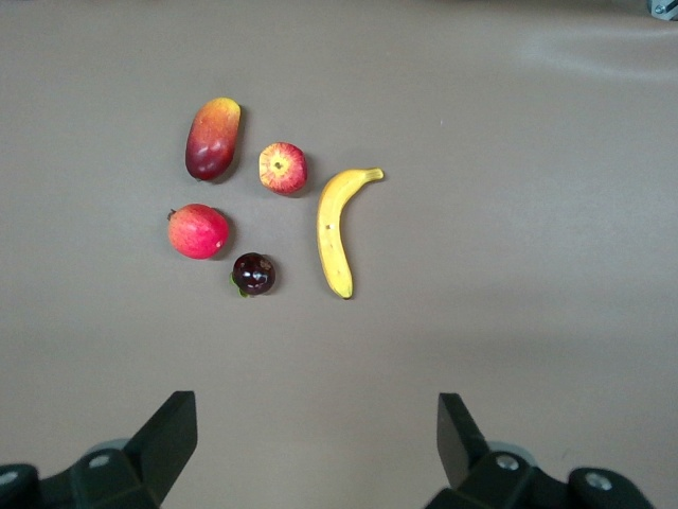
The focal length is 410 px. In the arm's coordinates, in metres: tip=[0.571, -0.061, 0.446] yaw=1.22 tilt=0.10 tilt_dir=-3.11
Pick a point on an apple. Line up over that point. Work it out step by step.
Apple: at (283, 172)
Going straight down, the gripper lands at: (348, 302)
Gap right in the picture ≈ -0.082 m
Gap up in the picture ≈ 0.182 m
Picture right, in the arm's axes = (cos(yaw), sin(yaw)) = (cos(1.22), sin(1.22)) = (0.344, 0.939)
Picture up, in the arm's axes = (-sin(yaw), cos(yaw)) = (-0.939, 0.344)
Move = gap right × picture right + gap up × picture up = -0.082 × (0.344, 0.939) + 0.182 × (-0.939, 0.344) = (-0.199, -0.014) m
New position = tip + move = (0.571, -0.061) + (-0.199, -0.014) = (0.372, -0.075) m
Distance to move = √((-0.199)² + (-0.014)²) = 0.199 m
Lined up before the move (within 0.02 m)? 0.199 ≥ 0.02, so no
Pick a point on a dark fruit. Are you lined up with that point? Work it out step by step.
Dark fruit: at (252, 275)
Going straight down, the gripper lands at: (348, 302)
Gap right in the picture ≈ -0.130 m
Gap up in the picture ≈ 0.044 m
Picture right, in the arm's axes = (cos(yaw), sin(yaw)) = (cos(1.22), sin(1.22)) = (0.344, 0.939)
Picture up, in the arm's axes = (-sin(yaw), cos(yaw)) = (-0.939, 0.344)
Move = gap right × picture right + gap up × picture up = -0.130 × (0.344, 0.939) + 0.044 × (-0.939, 0.344) = (-0.086, -0.107) m
New position = tip + move = (0.571, -0.061) + (-0.086, -0.107) = (0.485, -0.168) m
Distance to move = √((-0.086)² + (-0.107)²) = 0.137 m
Lined up (within 0.02 m)? 0.137 ≥ 0.02, so no
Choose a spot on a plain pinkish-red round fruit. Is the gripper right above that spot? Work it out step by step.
Plain pinkish-red round fruit: at (196, 230)
Going straight down, the gripper lands at: (348, 302)
Gap right in the picture ≈ -0.201 m
Gap up in the picture ≈ 0.106 m
Picture right, in the arm's axes = (cos(yaw), sin(yaw)) = (cos(1.22), sin(1.22)) = (0.344, 0.939)
Picture up, in the arm's axes = (-sin(yaw), cos(yaw)) = (-0.939, 0.344)
Move = gap right × picture right + gap up × picture up = -0.201 × (0.344, 0.939) + 0.106 × (-0.939, 0.344) = (-0.169, -0.152) m
New position = tip + move = (0.571, -0.061) + (-0.169, -0.152) = (0.402, -0.213) m
Distance to move = √((-0.169)² + (-0.152)²) = 0.227 m
Lined up (within 0.02 m)? 0.227 ≥ 0.02, so no
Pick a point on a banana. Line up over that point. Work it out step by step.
Banana: at (346, 182)
Going straight down, the gripper lands at: (348, 302)
Gap right in the picture ≈ 0.003 m
Gap up in the picture ≈ 0.170 m
Picture right, in the arm's axes = (cos(yaw), sin(yaw)) = (cos(1.22), sin(1.22)) = (0.344, 0.939)
Picture up, in the arm's axes = (-sin(yaw), cos(yaw)) = (-0.939, 0.344)
Move = gap right × picture right + gap up × picture up = 0.003 × (0.344, 0.939) + 0.170 × (-0.939, 0.344) = (-0.159, 0.061) m
New position = tip + move = (0.571, -0.061) + (-0.159, 0.061) = (0.412, 0.000) m
Distance to move = √((-0.159)² + 0.061²) = 0.170 m
Lined up before the move (within 0.02 m)? 0.170 ≥ 0.02, so no
